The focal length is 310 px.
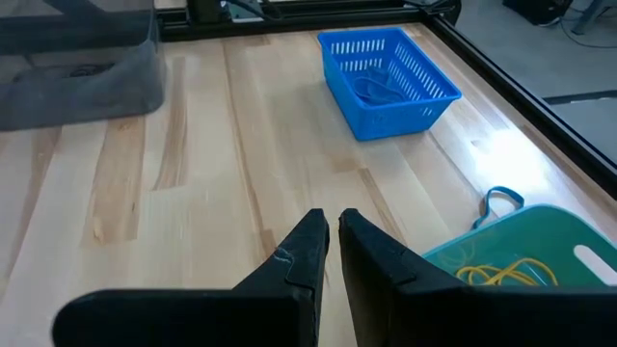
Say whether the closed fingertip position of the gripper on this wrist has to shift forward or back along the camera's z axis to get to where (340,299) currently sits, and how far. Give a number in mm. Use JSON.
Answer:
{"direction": "forward", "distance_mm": 125}

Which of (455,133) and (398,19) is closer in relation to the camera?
(455,133)

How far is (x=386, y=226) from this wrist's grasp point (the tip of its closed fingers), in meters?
0.18

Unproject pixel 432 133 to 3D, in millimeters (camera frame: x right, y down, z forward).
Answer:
(145, -44, 362)

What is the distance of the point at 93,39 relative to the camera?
426 mm

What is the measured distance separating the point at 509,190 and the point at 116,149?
0.40m

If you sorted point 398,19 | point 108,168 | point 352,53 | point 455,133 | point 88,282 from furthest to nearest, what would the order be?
point 398,19 → point 352,53 → point 455,133 → point 108,168 → point 88,282

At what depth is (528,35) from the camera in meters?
2.43

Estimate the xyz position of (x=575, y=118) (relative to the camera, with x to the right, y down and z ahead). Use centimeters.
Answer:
(153.3, -30.5, 177.3)

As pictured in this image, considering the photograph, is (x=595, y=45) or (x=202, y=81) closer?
(x=202, y=81)

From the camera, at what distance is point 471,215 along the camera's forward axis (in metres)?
0.29

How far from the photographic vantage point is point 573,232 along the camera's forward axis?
22.5 cm

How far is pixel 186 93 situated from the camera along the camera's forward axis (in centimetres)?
38.8

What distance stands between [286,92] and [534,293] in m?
0.39

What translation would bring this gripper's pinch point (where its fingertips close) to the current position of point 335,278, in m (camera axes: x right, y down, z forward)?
(0.012, 0.065, 0.136)

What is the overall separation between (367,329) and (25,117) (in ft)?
1.32

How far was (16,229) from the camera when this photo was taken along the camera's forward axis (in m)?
0.26

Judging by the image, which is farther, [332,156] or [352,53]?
[352,53]

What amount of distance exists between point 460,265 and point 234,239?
18.1cm

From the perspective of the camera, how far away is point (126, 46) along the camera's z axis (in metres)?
0.44

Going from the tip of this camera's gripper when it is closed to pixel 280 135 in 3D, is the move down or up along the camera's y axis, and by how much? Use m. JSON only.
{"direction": "up", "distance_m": 0.058}

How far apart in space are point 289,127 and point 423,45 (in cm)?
29.3

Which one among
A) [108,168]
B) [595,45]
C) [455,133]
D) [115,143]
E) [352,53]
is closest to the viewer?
[108,168]

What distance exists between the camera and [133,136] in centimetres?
33.4

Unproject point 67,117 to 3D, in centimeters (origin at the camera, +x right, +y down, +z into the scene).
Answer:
(-25.7, -5.8, 33.2)

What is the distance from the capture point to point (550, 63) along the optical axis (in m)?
2.16

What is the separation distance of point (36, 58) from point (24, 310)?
353 mm
